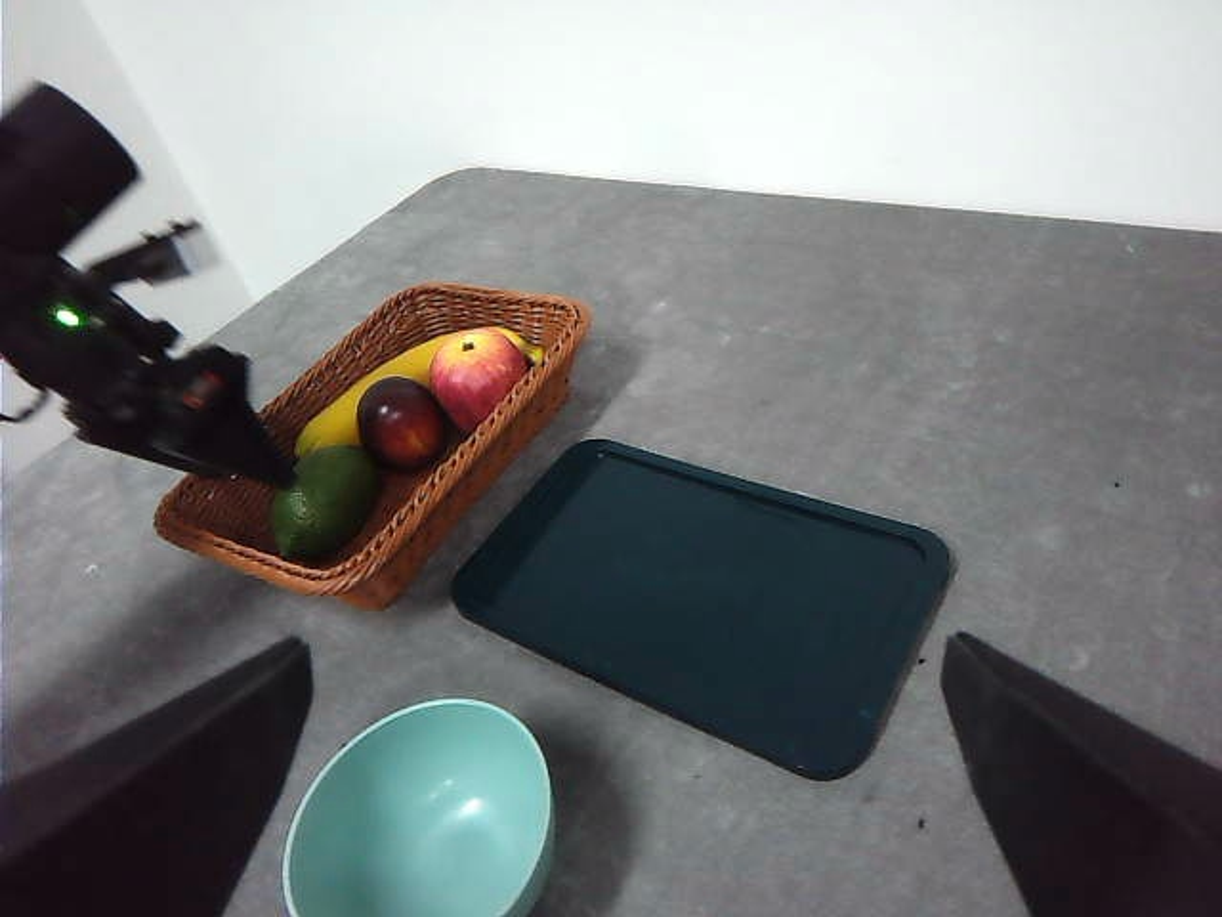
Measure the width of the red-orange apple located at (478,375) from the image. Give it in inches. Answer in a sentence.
The width of the red-orange apple located at (478,375) is 2.6 inches.

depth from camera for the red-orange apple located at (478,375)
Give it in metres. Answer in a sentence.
Along the camera's viewing axis, the red-orange apple located at (478,375) is 0.590 metres out.

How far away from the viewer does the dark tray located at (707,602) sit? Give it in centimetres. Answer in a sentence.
In camera coordinates, the dark tray located at (707,602) has a depth of 48.9 centimetres.

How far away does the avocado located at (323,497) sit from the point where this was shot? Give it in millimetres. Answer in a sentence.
Along the camera's viewing axis, the avocado located at (323,497) is 558 millimetres out.

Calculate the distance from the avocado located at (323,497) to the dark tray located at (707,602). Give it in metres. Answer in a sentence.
The actual distance between the avocado located at (323,497) and the dark tray located at (707,602) is close to 0.258 metres.

